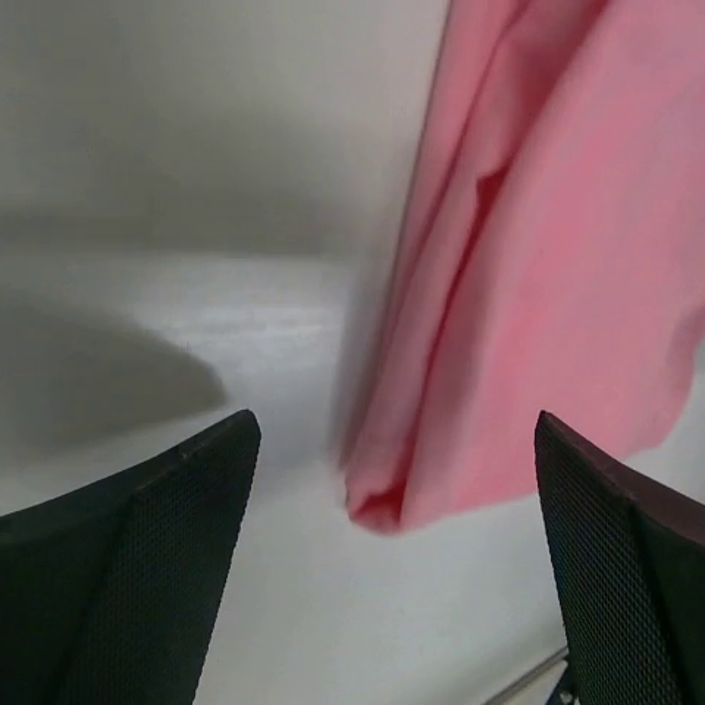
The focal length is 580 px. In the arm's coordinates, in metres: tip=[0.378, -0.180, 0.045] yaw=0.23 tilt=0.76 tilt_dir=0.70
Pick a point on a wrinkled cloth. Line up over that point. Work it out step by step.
Wrinkled cloth: at (619, 153)
Where the gripper would land: (324, 369)
Offset right in the image ≈ 0.097 m
Offset up in the image ≈ 0.052 m
Image right, in the arm's axes = (cos(yaw), sin(yaw)) = (cos(0.23), sin(0.23)) = (0.974, 0.228)
Image up, in the arm's axes = (-sin(yaw), cos(yaw)) = (-0.228, 0.974)
Move = offset right × image right + offset up × image up = 0.097 × (0.974, 0.228) + 0.052 × (-0.228, 0.974) = (0.083, 0.073) m
New position = tip + move = (0.378, -0.180) + (0.083, 0.073) = (0.461, -0.107) m
Length of the move = √(0.083² + 0.073²) = 0.111 m
Lined up before the move (within 0.02 m)? 0.111 ≥ 0.02, so no
